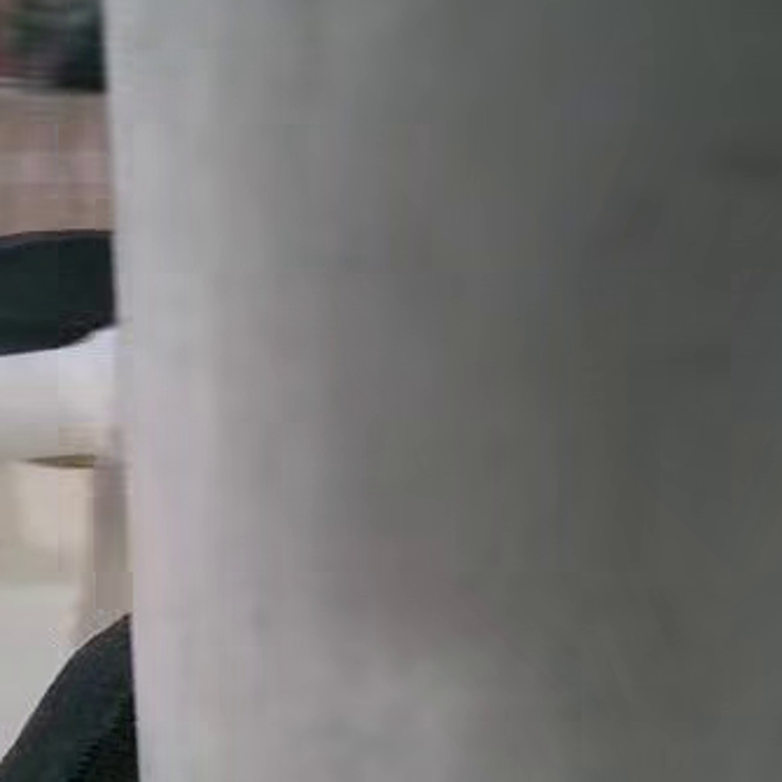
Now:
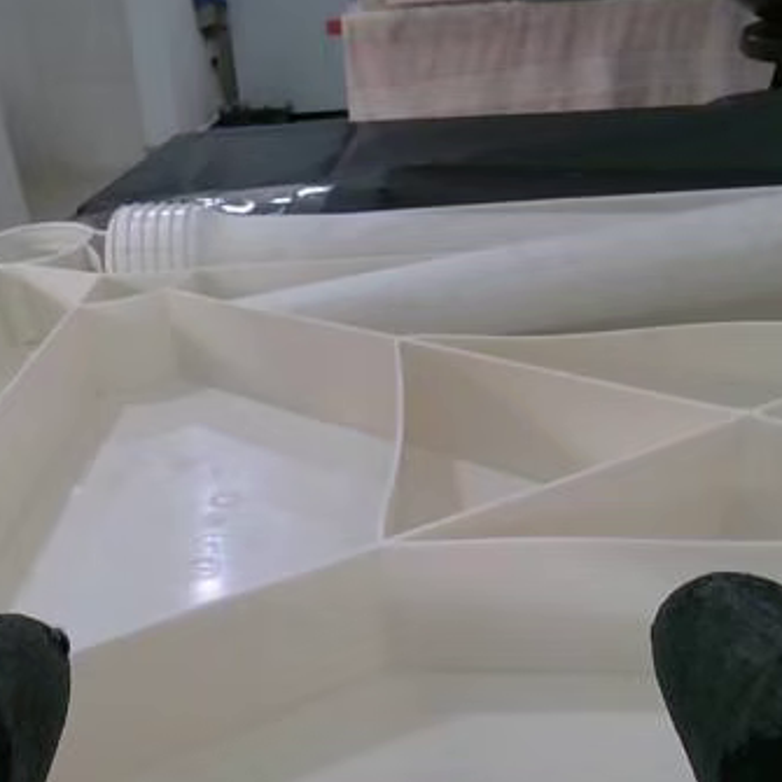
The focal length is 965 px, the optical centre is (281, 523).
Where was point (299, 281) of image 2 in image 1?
out of view
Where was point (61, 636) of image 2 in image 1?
out of view
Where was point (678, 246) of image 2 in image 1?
out of view
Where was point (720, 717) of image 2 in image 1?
on the gripper
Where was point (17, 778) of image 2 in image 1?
on the gripper
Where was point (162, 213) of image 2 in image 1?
out of view
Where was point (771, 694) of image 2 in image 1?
on the gripper
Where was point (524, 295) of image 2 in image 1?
out of view
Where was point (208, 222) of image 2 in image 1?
out of view
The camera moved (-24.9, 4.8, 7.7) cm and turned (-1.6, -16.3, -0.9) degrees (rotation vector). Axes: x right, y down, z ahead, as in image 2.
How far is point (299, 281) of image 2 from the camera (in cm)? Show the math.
In image 1: out of view, so can't triangulate
Depth by eye ≈ 30.5 cm
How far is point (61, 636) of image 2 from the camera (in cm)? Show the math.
In image 1: out of view, so can't triangulate
Depth by eye ≈ 10.1 cm
